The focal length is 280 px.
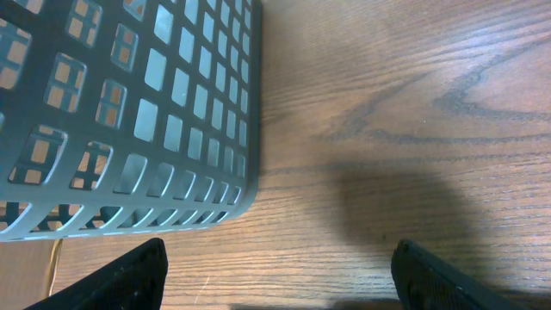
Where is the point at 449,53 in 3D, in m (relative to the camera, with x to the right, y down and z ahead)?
(0.161, -0.095, 0.258)

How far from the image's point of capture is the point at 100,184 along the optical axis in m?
0.144

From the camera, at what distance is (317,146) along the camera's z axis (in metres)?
0.298

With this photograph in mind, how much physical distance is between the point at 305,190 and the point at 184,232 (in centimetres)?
17.0

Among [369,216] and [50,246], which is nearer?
[369,216]

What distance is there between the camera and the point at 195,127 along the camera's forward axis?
20.9 cm

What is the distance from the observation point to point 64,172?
0.416ft

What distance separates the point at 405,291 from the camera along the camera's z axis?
0.086 meters

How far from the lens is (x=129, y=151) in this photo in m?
0.154

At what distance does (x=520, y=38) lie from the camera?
23.5cm

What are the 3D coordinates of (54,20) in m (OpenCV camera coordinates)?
(-0.100, -0.060, 0.124)

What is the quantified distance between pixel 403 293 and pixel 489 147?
0.198m

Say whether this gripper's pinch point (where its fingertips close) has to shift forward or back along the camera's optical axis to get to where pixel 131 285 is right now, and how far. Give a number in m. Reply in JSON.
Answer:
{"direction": "back", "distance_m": 0.018}

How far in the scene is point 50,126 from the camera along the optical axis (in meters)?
0.118

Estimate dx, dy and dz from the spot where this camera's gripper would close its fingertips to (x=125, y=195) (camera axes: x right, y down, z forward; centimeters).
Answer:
(-8.6, -1.1, 6.4)

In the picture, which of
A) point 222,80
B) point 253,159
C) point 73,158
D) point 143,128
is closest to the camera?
point 73,158

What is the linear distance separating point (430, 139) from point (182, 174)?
0.211m

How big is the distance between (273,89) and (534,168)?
0.258 metres

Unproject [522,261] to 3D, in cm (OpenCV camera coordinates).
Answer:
(17.4, 7.6, 19.7)

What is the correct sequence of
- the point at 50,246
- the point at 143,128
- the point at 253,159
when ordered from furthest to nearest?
1. the point at 50,246
2. the point at 253,159
3. the point at 143,128

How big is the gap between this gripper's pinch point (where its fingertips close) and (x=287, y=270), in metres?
0.200

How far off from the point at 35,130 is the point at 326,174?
0.228 meters

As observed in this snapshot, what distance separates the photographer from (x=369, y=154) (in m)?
0.270

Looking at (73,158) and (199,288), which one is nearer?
(73,158)

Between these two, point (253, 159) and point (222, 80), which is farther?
point (253, 159)

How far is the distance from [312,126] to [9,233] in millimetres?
251

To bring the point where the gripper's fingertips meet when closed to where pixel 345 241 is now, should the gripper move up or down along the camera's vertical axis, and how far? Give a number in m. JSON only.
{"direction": "down", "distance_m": 0.046}
